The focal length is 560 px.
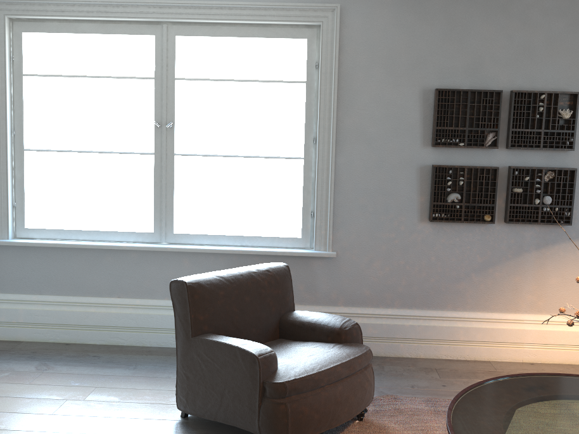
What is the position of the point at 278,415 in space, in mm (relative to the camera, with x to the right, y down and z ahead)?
(-50, 918, 2618)

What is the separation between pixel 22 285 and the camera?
4.37 metres

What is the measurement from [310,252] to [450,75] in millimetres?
1639

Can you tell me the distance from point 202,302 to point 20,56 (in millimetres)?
2538

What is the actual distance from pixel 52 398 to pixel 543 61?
12.9 ft

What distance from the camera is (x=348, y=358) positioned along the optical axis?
115 inches

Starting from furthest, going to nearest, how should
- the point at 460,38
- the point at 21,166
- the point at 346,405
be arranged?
the point at 21,166 > the point at 460,38 > the point at 346,405

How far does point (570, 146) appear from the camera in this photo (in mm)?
3983

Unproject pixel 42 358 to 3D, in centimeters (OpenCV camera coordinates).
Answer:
(-174, 100, 403)

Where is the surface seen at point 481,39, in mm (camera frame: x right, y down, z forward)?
(1371, -1268, 3956)

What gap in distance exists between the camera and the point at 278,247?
4.27 m

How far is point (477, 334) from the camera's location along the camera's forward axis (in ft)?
13.6

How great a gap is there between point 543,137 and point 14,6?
3956 mm

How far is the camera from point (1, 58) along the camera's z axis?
4.17 m

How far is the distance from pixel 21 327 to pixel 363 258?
2.66 meters

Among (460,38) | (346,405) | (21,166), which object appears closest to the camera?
(346,405)

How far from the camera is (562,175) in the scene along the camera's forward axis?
13.0ft

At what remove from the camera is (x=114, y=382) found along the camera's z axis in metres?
3.65

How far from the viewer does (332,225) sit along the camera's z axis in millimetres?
4171

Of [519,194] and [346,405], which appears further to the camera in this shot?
[519,194]

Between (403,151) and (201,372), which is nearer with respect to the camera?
(201,372)

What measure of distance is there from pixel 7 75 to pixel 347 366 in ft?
10.7

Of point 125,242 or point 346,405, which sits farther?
point 125,242
